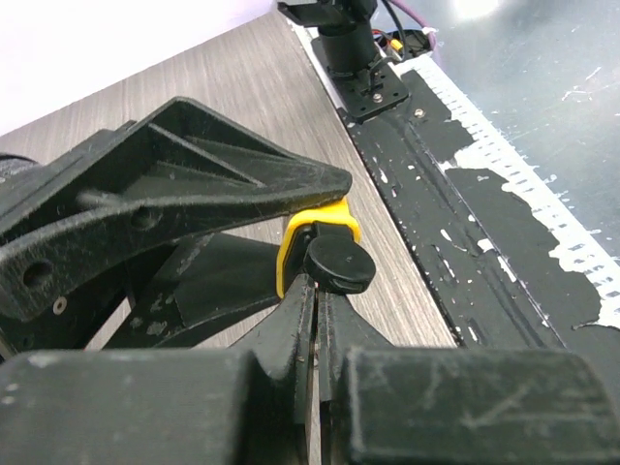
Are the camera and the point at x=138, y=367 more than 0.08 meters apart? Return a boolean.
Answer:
False
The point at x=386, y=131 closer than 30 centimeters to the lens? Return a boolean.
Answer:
False
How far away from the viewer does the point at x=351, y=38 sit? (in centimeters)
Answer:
Roughly 47.5 centimeters from the viewpoint.
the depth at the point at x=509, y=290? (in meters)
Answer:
That's 0.317 meters.
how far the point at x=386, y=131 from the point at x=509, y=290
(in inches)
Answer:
Best guess: 8.7 inches.
